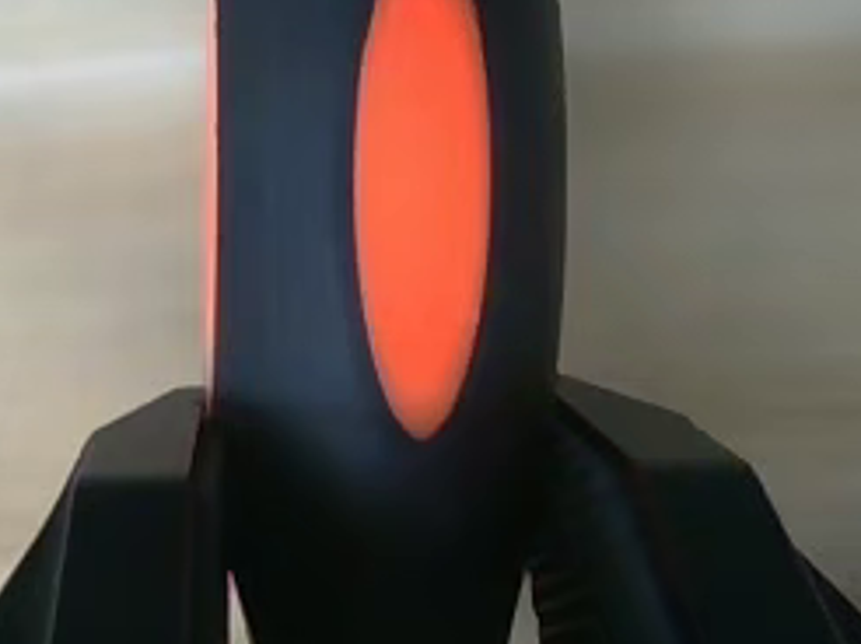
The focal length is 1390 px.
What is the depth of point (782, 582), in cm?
6.9
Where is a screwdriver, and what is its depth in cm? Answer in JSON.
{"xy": [383, 36], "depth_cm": 8.5}
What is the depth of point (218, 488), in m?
0.08
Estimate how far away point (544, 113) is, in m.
0.09
